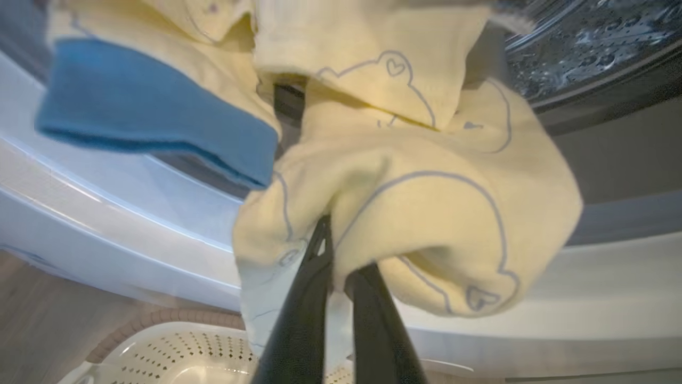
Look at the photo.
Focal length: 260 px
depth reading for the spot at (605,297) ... 131 mm
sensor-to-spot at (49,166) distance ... 128 mm
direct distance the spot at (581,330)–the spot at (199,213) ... 232 mm
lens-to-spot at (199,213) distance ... 155 mm
